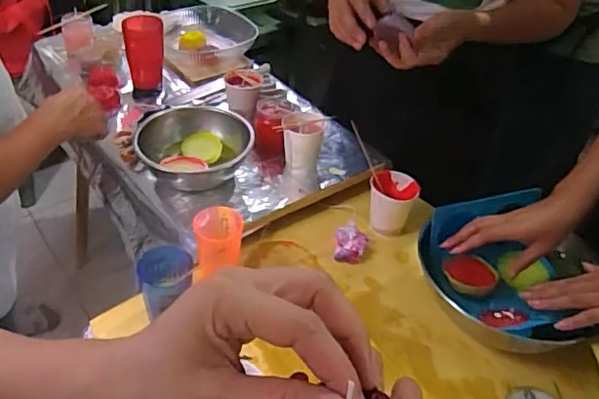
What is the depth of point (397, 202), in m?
0.842
